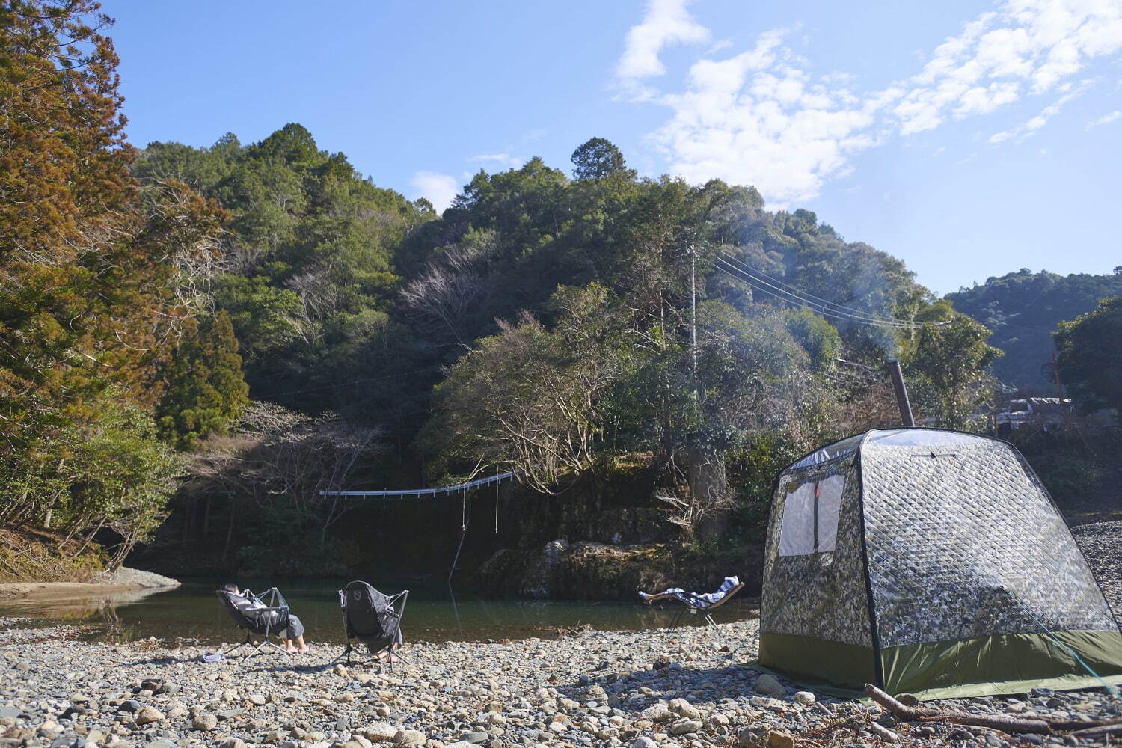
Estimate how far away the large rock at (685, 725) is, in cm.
392.8
